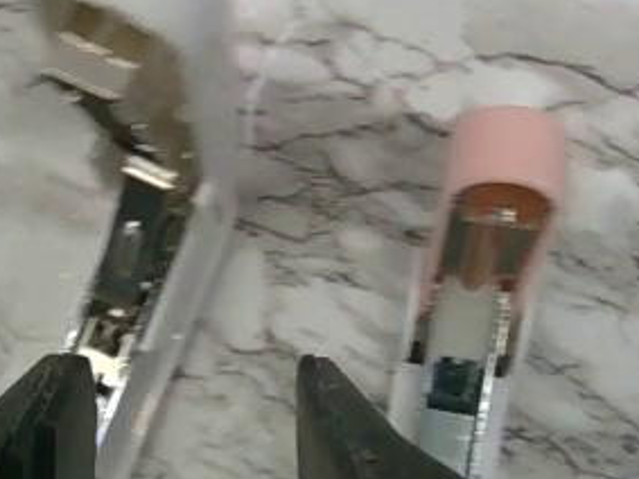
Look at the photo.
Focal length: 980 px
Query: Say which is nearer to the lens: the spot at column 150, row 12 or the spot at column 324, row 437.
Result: The spot at column 324, row 437
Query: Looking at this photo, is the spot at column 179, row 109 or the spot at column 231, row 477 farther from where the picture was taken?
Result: The spot at column 231, row 477
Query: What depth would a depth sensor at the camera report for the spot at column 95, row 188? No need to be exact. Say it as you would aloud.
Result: Twenty-five centimetres
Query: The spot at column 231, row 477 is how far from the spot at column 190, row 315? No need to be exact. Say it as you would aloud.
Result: Five centimetres
